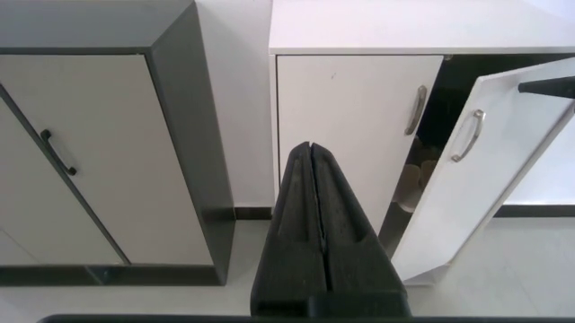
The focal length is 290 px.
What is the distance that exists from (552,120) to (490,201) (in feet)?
0.72

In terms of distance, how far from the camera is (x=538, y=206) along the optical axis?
1.21m

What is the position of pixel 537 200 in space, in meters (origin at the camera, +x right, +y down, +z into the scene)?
(1.018, 0.142, 1.196)

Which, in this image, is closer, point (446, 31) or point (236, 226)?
point (446, 31)

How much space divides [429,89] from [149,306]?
1.03 m

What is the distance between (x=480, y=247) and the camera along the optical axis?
43.61 inches

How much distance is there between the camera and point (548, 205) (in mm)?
1210

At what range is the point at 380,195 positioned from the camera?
0.68m

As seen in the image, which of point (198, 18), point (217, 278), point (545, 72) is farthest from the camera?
point (217, 278)

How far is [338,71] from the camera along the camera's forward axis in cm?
46.8

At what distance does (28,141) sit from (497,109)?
2.743ft

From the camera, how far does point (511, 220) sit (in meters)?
1.18

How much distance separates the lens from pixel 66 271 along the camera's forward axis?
1.01 m

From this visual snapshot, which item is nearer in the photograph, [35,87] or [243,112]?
[35,87]

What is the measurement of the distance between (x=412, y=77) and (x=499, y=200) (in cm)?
41.7

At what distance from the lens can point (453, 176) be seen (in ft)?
1.80

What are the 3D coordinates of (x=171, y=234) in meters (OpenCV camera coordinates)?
(-0.300, 0.184, 0.791)

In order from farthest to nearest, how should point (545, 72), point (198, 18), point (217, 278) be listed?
point (217, 278), point (198, 18), point (545, 72)

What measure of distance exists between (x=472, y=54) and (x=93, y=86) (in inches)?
23.83

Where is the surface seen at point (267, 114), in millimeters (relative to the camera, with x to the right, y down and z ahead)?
(-51, -147, 869)

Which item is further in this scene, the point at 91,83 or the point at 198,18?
the point at 198,18

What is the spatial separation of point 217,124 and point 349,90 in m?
0.50

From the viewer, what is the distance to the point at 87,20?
56.4 cm
